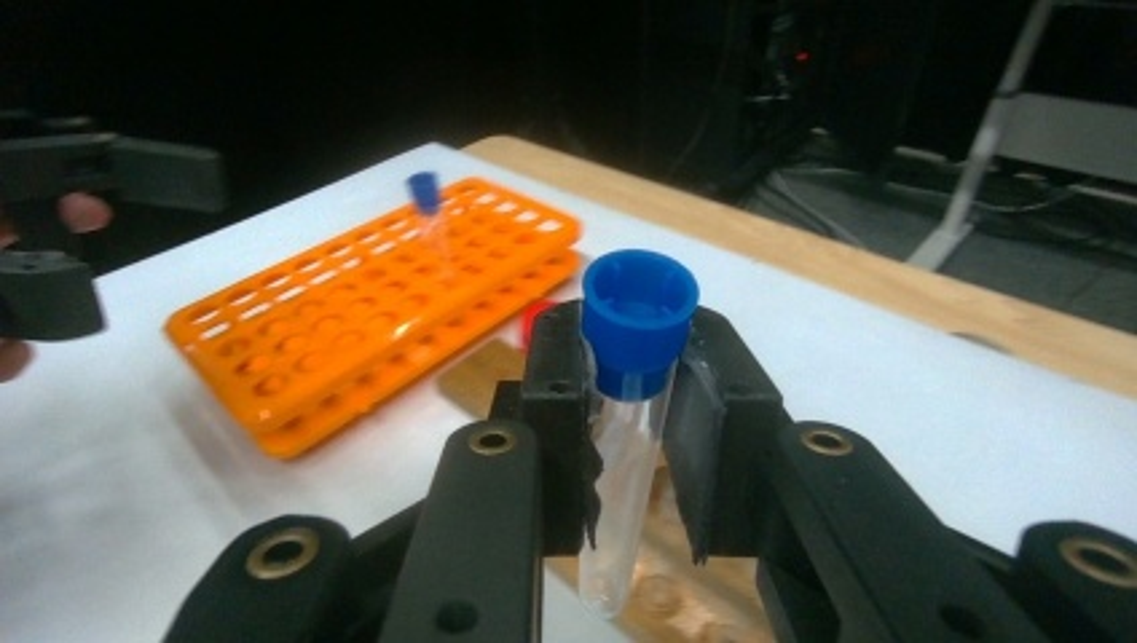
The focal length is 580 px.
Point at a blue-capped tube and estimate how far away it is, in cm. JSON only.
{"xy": [642, 288], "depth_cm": 7.7}
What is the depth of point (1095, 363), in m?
0.366
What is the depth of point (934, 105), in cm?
186.7
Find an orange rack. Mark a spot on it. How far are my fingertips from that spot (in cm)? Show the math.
Where the fingertips would meet: pixel (613, 365), depth ~ 11.2 cm
Orange rack: pixel (325, 330), depth ~ 33.0 cm
Forward = object depth - fingertip depth = 33.0 - 11.2 = 21.8 cm
Right of the fingertips ~ -14.6 cm
Down from the fingertips ~ -0.4 cm
Straight-line distance = sqrt(forward**2 + right**2 + down**2) = sqrt(21.8**2 + (-14.6)**2 + (-0.4)**2) = 26.2 cm
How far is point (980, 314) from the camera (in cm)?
40.7
